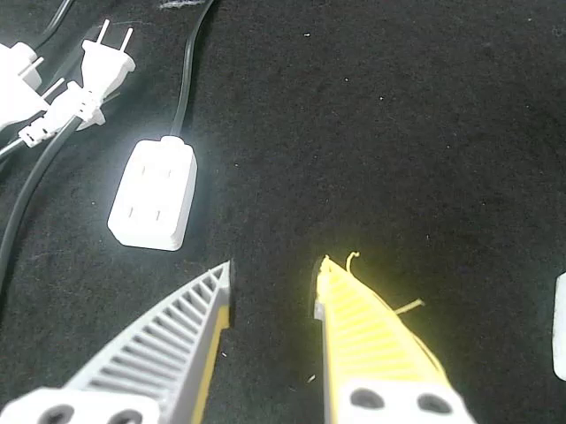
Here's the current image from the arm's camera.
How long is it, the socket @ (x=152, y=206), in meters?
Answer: close to 0.056 meters
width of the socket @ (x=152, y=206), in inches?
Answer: I'd put it at 1.3 inches.
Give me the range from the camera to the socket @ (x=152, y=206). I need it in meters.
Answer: 0.175 meters, roughly.
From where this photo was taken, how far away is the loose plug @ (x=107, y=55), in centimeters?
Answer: The loose plug @ (x=107, y=55) sits about 19.6 centimeters away.
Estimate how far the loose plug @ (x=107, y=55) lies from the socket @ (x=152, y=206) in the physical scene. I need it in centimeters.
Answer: Around 8.1 centimeters, point to point.
